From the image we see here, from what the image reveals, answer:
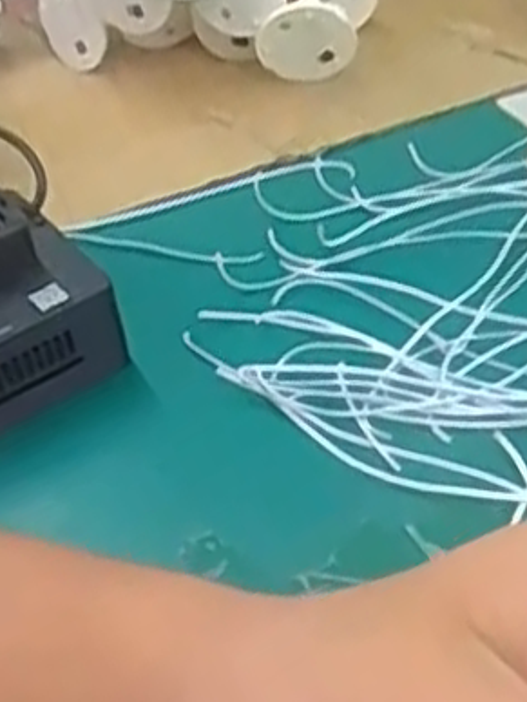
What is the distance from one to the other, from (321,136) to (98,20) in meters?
0.112

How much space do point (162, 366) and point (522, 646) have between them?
238mm

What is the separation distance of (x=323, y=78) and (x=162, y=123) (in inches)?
2.69

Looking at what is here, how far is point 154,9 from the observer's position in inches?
18.71

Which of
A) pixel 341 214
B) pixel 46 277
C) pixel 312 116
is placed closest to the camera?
pixel 46 277

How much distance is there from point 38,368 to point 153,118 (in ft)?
0.559

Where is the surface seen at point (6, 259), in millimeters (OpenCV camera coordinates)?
(-77, -27, 351)

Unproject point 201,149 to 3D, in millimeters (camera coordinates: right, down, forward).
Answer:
(-24, -77, 456)

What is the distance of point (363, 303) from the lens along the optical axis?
37.7 centimetres

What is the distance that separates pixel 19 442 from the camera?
0.350m

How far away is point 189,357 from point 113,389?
0.086ft

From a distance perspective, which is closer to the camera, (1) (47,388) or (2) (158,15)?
(1) (47,388)

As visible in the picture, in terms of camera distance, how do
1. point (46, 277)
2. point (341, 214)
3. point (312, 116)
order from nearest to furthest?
point (46, 277) → point (341, 214) → point (312, 116)

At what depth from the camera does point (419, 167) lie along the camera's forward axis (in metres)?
0.431

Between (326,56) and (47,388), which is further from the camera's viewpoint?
(326,56)

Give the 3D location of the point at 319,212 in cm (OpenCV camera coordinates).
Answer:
(2.0, -4.9, 41.9)

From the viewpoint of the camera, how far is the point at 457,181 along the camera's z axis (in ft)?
1.388

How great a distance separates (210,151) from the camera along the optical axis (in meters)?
0.455

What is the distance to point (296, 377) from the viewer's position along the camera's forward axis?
13.82 inches

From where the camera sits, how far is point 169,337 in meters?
0.375

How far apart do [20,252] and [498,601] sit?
0.787 feet

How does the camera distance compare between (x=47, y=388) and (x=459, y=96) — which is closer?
(x=47, y=388)

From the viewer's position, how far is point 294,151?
17.68 inches
